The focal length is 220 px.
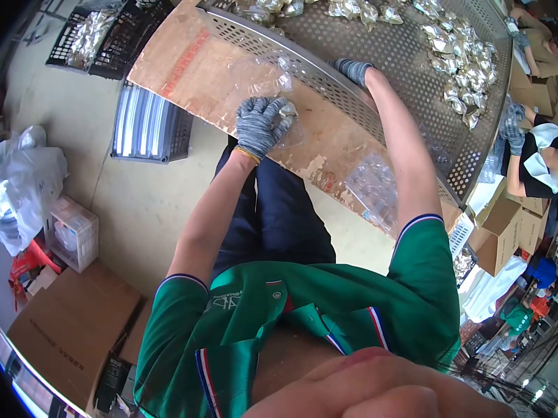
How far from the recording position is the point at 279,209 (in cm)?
51.8

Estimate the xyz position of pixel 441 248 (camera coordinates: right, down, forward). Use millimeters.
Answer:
(195, 47, 202)

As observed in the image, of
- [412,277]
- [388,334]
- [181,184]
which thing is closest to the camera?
[388,334]

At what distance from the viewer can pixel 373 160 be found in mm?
507

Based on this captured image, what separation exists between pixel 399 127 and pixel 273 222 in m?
0.353

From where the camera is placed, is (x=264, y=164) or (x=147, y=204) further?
(x=147, y=204)

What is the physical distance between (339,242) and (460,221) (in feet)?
2.847

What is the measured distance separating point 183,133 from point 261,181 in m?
0.565

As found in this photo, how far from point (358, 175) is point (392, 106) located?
9.79 inches

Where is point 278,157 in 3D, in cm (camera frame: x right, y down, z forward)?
(-0.2, -12.1, 49.9)

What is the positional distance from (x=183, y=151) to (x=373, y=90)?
2.755ft

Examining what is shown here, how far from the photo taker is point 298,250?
1.683 ft

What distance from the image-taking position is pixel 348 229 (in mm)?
1149

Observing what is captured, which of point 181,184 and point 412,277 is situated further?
point 181,184

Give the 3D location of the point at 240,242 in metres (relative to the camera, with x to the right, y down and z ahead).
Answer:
(-0.091, 0.079, 0.494)

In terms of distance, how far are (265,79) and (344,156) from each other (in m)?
0.271

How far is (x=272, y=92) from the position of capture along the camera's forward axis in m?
0.413

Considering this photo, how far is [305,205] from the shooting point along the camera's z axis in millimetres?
535

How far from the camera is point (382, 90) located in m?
0.297

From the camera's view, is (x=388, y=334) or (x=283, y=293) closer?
(x=388, y=334)

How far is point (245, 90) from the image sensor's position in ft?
1.435

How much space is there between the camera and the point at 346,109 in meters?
0.436

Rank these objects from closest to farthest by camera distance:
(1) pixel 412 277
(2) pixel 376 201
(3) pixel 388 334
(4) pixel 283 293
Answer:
(3) pixel 388 334 < (1) pixel 412 277 < (4) pixel 283 293 < (2) pixel 376 201
